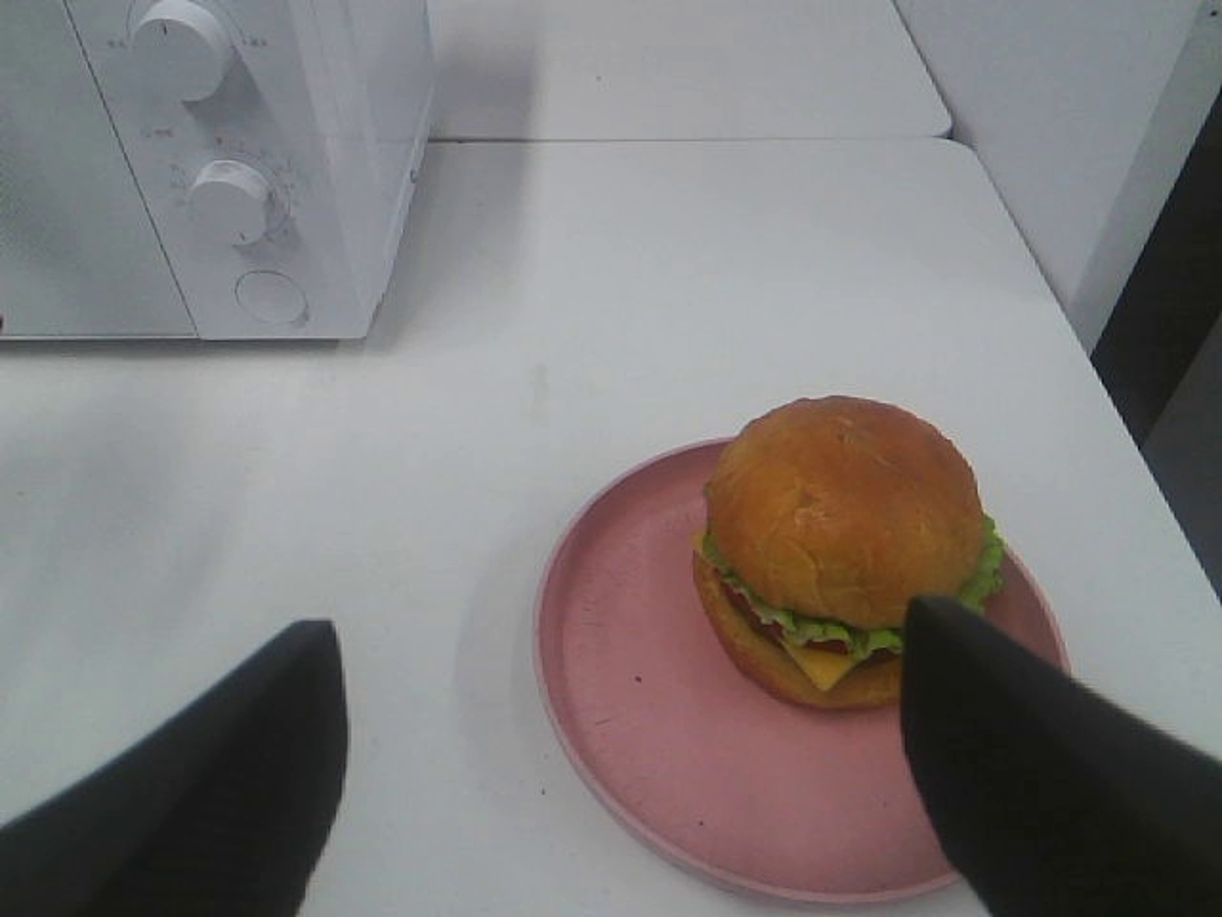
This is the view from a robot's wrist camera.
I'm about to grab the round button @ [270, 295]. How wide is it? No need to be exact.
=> About 34 mm
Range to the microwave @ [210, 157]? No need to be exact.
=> About 440 mm
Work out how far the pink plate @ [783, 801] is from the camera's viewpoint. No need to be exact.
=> About 358 mm
